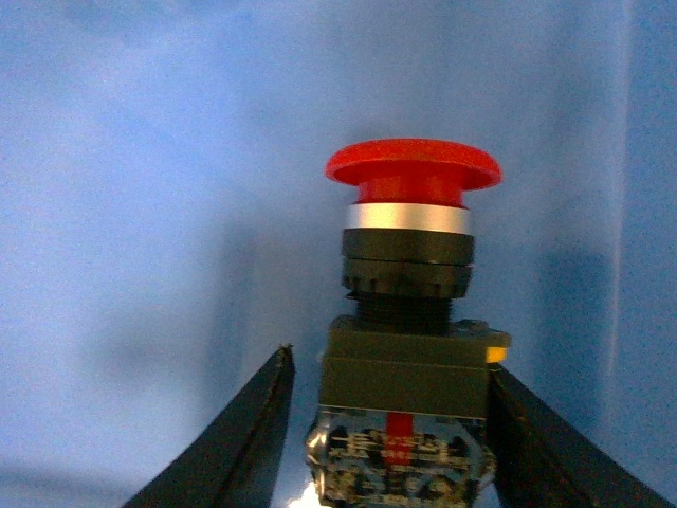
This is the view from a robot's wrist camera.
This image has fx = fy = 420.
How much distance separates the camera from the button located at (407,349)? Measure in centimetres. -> The button located at (407,349) sits about 8.3 centimetres away.
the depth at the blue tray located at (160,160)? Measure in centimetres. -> It's about 12.5 centimetres away.
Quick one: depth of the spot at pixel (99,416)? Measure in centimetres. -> 12.0 centimetres from the camera.
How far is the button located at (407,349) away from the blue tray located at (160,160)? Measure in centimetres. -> My estimate is 9.2 centimetres.
